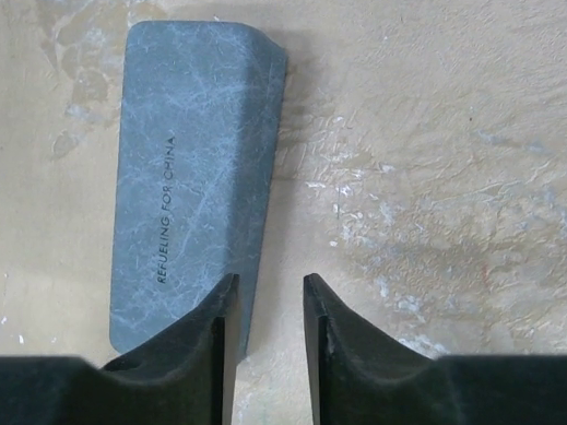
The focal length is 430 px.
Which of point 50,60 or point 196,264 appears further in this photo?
point 50,60

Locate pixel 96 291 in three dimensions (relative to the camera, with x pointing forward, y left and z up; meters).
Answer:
(0.264, 0.118, -0.049)

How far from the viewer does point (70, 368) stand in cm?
3.4

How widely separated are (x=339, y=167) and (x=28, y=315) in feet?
0.819

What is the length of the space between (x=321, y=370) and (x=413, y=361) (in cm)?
2.3

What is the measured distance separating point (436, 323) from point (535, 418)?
15.8cm

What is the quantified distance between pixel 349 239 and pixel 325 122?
2.08 inches

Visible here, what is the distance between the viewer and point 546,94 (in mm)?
156

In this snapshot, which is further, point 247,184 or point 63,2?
point 63,2

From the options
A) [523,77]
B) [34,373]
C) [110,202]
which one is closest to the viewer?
[34,373]

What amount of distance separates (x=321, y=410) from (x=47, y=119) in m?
0.256

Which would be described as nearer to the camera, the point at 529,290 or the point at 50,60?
the point at 529,290

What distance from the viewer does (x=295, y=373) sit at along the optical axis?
0.688ft

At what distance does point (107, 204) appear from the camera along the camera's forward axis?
25.3 cm

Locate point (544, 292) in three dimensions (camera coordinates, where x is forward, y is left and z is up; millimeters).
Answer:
(161, -99, -30)

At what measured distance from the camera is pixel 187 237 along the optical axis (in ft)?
0.614

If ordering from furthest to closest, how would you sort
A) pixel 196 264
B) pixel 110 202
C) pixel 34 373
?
1. pixel 110 202
2. pixel 196 264
3. pixel 34 373

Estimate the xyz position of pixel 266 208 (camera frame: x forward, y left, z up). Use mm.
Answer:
(204, 8, 2)

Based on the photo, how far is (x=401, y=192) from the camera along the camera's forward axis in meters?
0.181

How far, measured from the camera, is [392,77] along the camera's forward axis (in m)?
0.178

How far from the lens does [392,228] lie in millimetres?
183

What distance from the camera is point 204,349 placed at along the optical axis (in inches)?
3.24

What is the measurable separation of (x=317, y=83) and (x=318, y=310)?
4.61 inches
